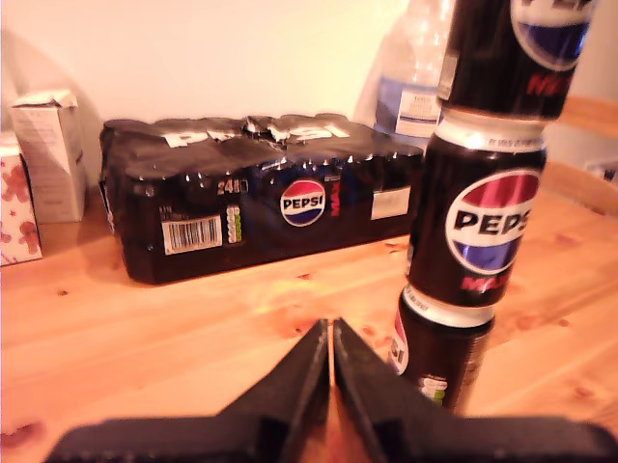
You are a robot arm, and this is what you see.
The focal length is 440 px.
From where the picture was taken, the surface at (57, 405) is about 32.6 cm away.
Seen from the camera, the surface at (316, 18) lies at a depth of 72.6 cm.
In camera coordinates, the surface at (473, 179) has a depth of 23.1 cm.
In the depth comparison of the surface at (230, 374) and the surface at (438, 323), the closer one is the surface at (438, 323).
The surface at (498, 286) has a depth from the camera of 26.6 cm.
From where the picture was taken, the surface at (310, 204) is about 52.1 cm away.
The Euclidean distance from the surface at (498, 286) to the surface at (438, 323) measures 4.3 cm.
